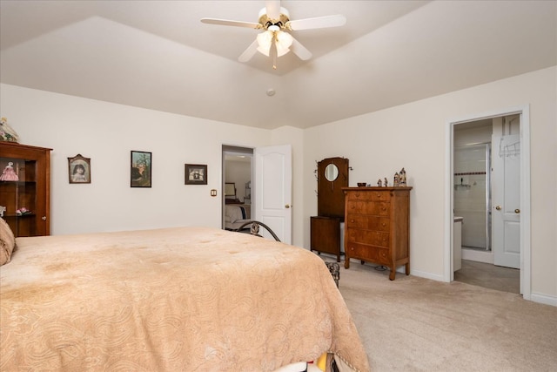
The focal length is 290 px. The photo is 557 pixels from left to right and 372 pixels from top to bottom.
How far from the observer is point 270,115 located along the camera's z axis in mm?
5406

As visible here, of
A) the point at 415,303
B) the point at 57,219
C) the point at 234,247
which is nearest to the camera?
the point at 234,247

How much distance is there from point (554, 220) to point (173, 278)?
377 cm

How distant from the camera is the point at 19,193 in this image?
3189 millimetres

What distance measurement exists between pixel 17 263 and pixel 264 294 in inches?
47.9

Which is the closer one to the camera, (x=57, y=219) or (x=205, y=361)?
(x=205, y=361)

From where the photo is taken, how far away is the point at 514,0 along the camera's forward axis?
2525 mm

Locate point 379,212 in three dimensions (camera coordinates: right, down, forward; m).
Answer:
(1.41, 0.36, 4.02)

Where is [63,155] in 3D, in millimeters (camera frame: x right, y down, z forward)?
(-2753, -389, 3699)

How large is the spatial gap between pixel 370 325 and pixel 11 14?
4282 millimetres

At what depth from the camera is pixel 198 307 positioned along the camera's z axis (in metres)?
1.23

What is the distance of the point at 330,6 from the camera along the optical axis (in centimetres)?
281

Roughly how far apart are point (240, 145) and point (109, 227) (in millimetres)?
2591

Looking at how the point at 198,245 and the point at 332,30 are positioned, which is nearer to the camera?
the point at 198,245

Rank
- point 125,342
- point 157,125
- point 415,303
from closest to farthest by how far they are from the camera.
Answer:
point 125,342 < point 415,303 < point 157,125

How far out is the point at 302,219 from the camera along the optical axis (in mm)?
5742

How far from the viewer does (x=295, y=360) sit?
4.81ft

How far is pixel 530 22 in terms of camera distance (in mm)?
2664

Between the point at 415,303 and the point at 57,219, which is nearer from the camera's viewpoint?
the point at 415,303

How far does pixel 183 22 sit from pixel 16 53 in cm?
182

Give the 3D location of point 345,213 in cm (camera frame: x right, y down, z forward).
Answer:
(104, 43, 448)

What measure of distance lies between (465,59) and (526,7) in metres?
0.70

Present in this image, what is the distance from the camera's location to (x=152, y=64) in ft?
11.9
